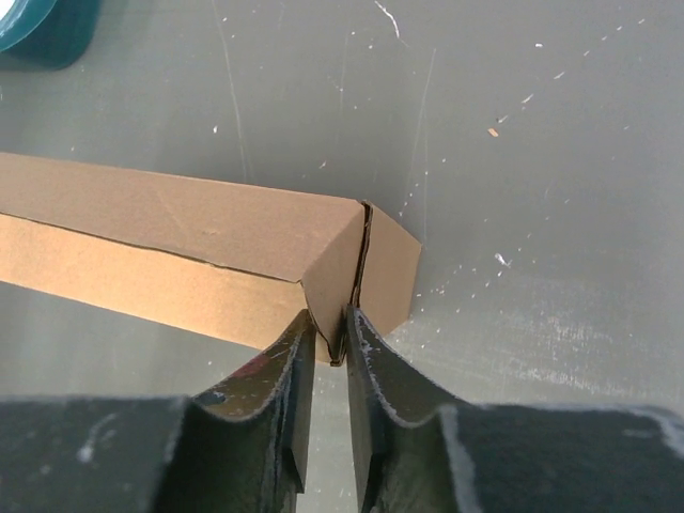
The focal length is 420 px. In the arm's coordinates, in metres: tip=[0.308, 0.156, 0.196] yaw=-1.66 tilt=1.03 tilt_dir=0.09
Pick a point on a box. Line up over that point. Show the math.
Box: pixel (352, 257)
Going straight down, the gripper lands at: (335, 316)
Gap right in the picture ≈ 0.003 m
Gap up in the picture ≈ 0.024 m
Picture right, in the arm's axes = (cos(yaw), sin(yaw)) = (cos(-1.66), sin(-1.66)) = (-0.089, -0.996)
Picture up, in the arm's axes = (-sin(yaw), cos(yaw)) = (0.996, -0.089)
Move = gap right × picture right + gap up × picture up = 0.003 × (-0.089, -0.996) + 0.024 × (0.996, -0.089) = (0.024, -0.005) m
New position = tip + move = (0.308, 0.156) + (0.024, -0.005) = (0.332, 0.151) m
Distance to move = √(0.024² + (-0.005)²) = 0.025 m
Lined up already (within 0.02 m)? 0.025 ≥ 0.02, so no
